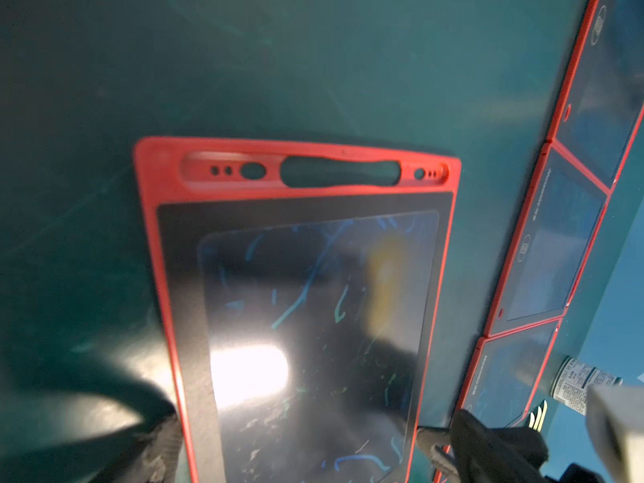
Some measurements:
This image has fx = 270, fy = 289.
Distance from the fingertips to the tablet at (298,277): 45 mm.
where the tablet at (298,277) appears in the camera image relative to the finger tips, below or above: Above.
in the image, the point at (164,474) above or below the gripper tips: Below.
